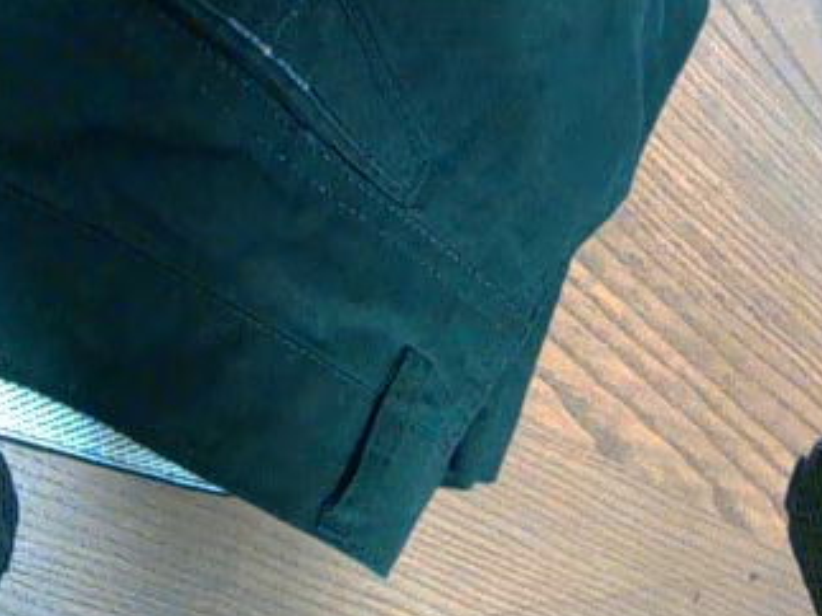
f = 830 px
Operator: What's the left-right, up-down, front-back correction to get the jaws on the black garment at <95, 115>?
Robot: 7.1 centimeters to the left, then 0.5 centimeters up, then 10.7 centimeters forward
